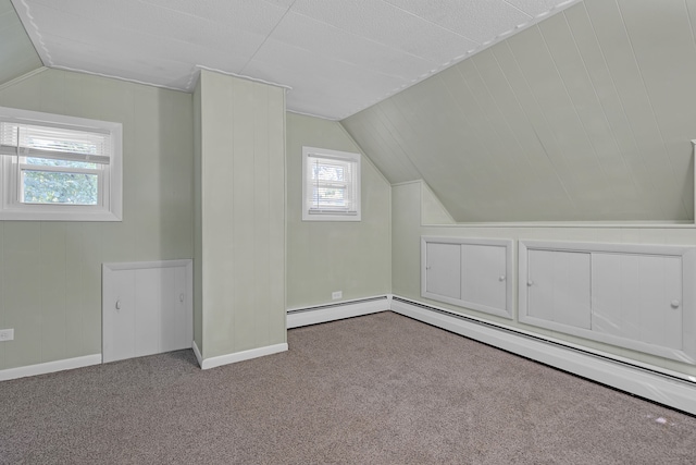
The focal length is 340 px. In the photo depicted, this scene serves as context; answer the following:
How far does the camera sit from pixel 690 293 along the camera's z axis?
2.15 metres

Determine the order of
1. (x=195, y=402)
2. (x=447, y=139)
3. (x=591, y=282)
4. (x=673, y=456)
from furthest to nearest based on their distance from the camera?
(x=447, y=139)
(x=591, y=282)
(x=195, y=402)
(x=673, y=456)

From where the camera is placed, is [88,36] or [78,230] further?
[78,230]

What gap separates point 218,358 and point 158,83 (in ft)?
7.88

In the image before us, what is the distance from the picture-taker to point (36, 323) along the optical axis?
261 cm

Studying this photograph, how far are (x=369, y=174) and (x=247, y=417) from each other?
123 inches

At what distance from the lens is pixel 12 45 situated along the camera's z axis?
216 cm

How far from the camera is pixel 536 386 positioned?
8.00 ft

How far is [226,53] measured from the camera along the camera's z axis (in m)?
2.49

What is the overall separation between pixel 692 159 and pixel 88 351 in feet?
14.9

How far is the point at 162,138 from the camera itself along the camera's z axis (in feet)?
10.0

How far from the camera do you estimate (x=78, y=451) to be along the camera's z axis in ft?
5.73

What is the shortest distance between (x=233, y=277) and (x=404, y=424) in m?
1.72

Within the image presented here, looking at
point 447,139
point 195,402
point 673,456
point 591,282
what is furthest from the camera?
point 447,139

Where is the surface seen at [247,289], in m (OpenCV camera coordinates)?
(-0.86, 0.48, 2.92)

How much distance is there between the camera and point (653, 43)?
5.96 ft

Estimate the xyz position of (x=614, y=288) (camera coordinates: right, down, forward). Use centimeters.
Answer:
(196, 41, 251)

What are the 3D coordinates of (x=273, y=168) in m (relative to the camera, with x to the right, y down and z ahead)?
(-0.66, -0.57, 3.03)

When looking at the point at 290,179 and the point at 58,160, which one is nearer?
the point at 58,160

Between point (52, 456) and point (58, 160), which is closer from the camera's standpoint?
point (52, 456)

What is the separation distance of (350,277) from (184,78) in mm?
2717

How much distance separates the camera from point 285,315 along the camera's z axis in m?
3.11

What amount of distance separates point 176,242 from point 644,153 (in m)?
3.69
